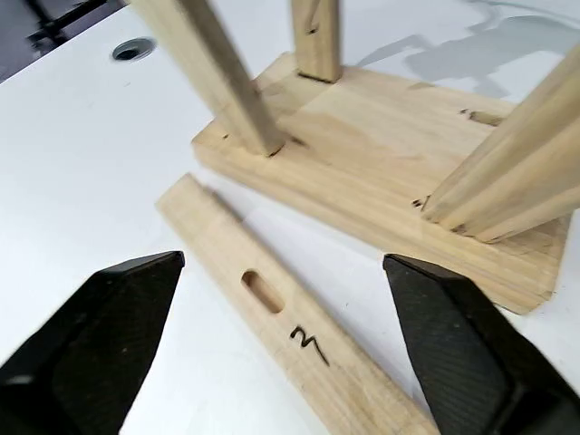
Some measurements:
the spot at x=458, y=188 observed depth: 128 mm
lens-to-spot at x=436, y=107 distance: 196 mm
estimated depth of the spot at x=179, y=391: 148 mm
